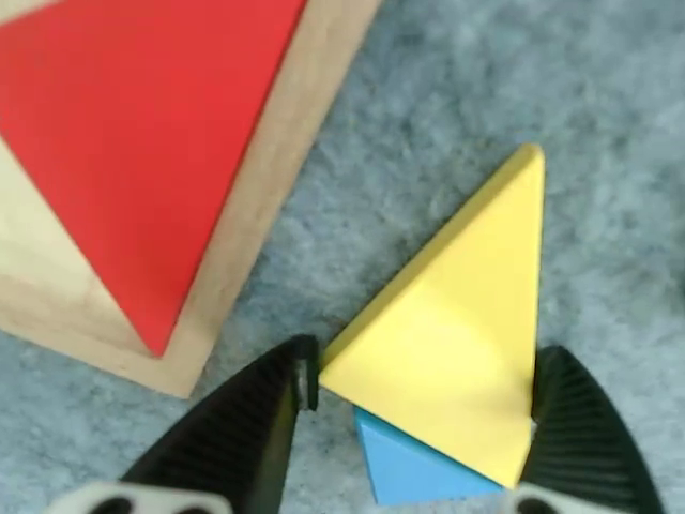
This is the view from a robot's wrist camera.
In camera coordinates, pixel column 609, row 30 has a depth of 7.8 centimetres.
Straight-line distance, pixel column 417, row 74 to pixel column 47, row 193: 7.1 centimetres.
The estimated depth of pixel column 47, row 193 from the camera is 8.9 centimetres.
